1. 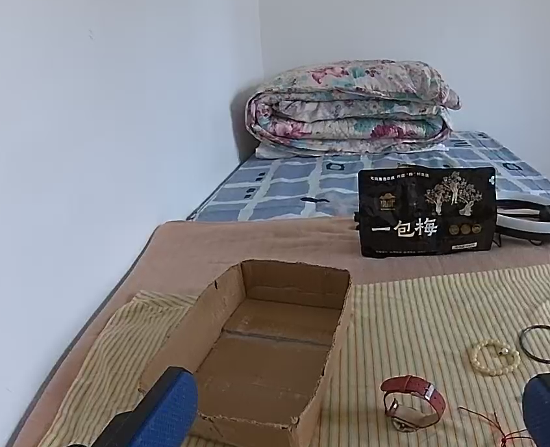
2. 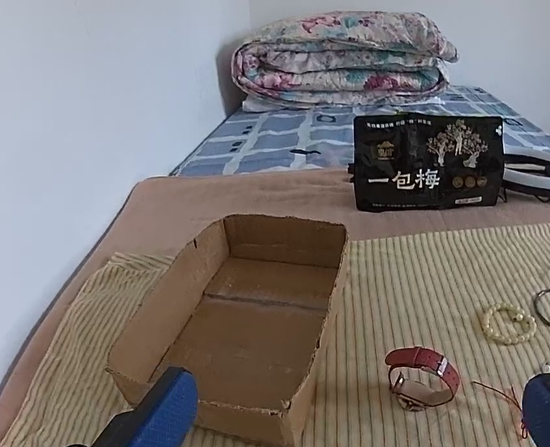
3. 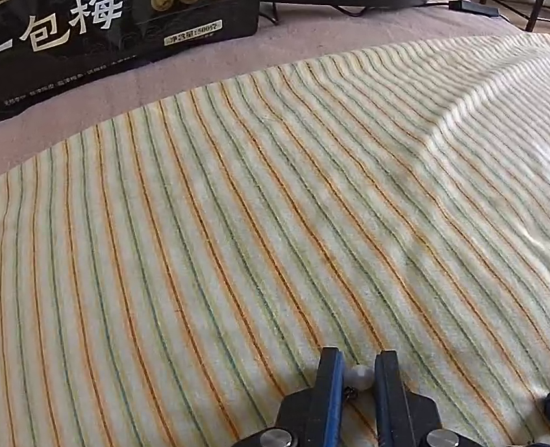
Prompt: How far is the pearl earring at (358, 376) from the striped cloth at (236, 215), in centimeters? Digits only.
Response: 8.0

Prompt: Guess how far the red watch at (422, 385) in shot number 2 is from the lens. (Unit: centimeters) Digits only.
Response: 30.9

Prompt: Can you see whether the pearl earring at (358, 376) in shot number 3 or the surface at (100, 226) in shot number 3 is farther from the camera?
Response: surface at (100, 226) in shot number 3

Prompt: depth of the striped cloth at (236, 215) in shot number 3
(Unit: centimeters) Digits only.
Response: 16.2

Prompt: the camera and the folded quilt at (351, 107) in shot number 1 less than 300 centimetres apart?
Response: yes

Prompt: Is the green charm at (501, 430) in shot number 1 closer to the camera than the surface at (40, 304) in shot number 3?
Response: no

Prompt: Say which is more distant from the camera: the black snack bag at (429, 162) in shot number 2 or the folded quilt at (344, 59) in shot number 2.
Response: folded quilt

